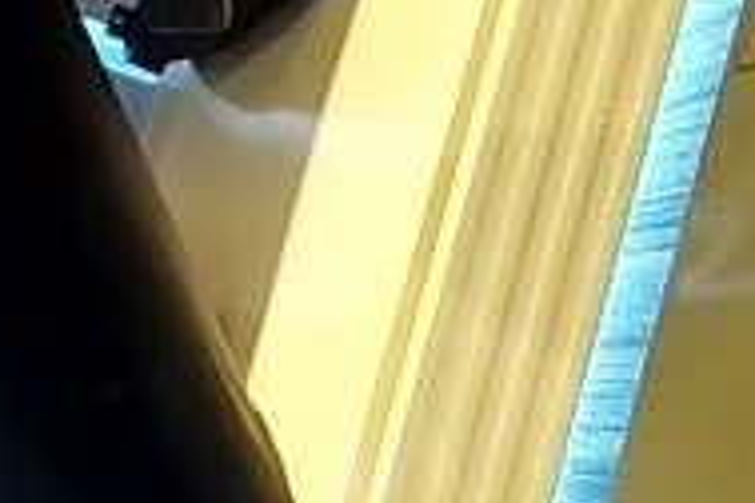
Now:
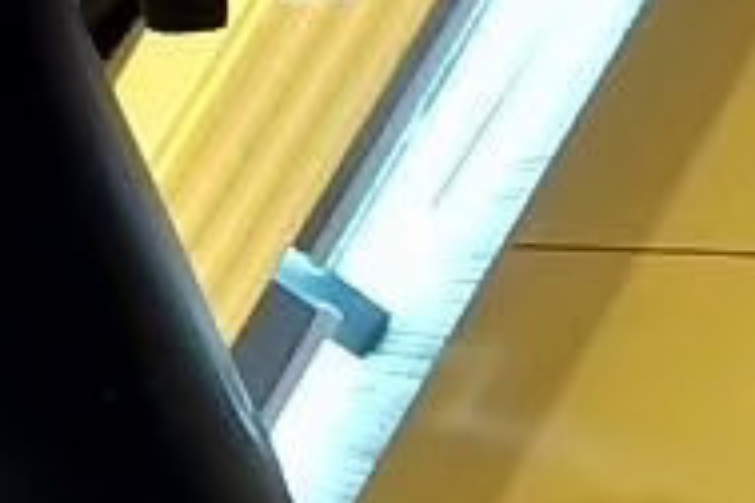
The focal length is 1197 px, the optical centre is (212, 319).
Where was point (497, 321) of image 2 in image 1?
[741, 157]
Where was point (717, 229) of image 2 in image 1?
out of view
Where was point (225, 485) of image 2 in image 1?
on the gripper
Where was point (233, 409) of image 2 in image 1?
on the gripper
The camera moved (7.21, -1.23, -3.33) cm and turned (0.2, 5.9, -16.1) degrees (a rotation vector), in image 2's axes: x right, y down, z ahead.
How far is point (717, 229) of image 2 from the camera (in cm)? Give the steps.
Same point in image 1: out of view, so can't triangulate
Estimated depth ≈ 64.4 cm
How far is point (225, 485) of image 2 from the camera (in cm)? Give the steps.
Same point in image 1: it moves with the camera, so can't triangulate
Estimated depth ≈ 6.9 cm
